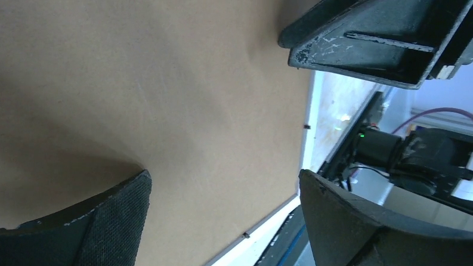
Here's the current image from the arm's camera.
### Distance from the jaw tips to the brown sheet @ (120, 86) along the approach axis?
21 mm along the approach axis.

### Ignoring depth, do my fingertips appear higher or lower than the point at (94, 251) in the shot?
In the shot, the fingertips appear higher than the point at (94, 251).

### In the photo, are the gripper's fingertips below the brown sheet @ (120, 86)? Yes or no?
Yes.

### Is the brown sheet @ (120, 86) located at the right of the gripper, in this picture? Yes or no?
no

